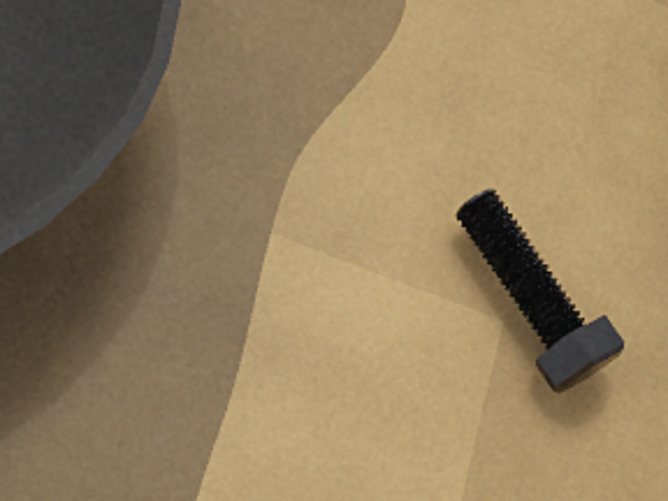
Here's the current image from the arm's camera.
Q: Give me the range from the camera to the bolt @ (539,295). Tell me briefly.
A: Around 8.2 inches.
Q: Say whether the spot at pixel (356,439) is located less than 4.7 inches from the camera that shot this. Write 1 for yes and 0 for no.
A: 0
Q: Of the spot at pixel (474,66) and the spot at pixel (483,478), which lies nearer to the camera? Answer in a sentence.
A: The nearer one is the spot at pixel (483,478).
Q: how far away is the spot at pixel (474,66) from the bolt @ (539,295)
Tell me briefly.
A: approx 2.6 inches
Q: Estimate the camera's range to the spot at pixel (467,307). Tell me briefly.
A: Around 8.5 inches.
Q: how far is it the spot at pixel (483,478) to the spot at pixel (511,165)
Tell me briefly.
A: Around 2.9 inches.
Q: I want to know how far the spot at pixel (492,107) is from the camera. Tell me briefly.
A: About 9.6 inches.
